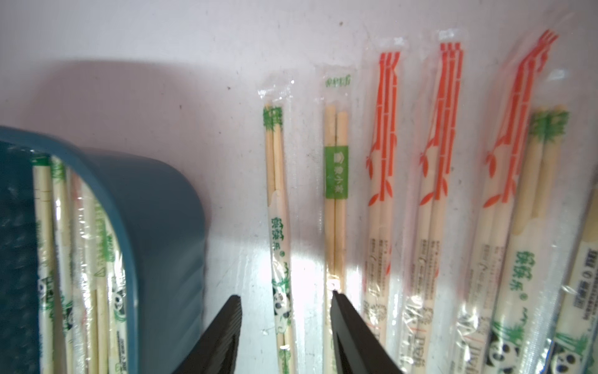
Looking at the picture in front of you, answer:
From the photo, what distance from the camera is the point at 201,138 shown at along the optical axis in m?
0.134

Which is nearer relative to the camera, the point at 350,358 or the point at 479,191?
the point at 350,358

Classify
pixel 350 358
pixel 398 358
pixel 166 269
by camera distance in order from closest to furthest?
pixel 350 358, pixel 166 269, pixel 398 358

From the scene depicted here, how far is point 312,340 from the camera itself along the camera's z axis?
133 millimetres

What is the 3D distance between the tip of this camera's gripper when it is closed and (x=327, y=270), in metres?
0.036

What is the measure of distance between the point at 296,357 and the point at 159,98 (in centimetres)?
18.2

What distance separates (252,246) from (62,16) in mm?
203

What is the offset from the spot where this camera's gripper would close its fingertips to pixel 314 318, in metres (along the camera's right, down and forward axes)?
(0.014, 0.027, 0.036)

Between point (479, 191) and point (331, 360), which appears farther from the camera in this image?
point (331, 360)

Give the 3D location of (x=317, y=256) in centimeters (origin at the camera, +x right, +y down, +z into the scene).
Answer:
(1.6, 3.9, 12.7)

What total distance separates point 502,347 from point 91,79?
29.4cm

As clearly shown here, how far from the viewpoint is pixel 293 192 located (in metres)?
0.125

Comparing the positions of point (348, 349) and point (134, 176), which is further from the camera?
point (134, 176)

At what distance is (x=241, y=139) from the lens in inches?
5.06

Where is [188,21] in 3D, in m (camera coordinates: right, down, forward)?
(-0.063, -0.095, 0.129)

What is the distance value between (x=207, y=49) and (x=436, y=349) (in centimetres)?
21.1

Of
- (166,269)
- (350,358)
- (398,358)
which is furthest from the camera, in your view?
(398,358)

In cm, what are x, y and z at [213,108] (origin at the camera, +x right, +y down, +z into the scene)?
(-4.9, -4.5, 13.1)

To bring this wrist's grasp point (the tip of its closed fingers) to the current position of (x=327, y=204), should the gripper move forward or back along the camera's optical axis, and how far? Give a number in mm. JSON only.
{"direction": "forward", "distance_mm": 23}

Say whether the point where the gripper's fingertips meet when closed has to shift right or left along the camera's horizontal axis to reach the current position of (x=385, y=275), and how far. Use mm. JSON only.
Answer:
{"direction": "right", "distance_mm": 51}

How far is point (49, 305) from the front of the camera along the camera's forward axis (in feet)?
0.494

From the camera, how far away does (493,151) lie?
0.100 meters

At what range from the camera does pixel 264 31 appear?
120mm

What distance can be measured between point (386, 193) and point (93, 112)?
0.205 metres

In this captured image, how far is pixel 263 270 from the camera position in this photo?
13.5 centimetres

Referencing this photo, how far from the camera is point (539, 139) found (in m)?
0.096

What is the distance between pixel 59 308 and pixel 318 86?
9.23 inches
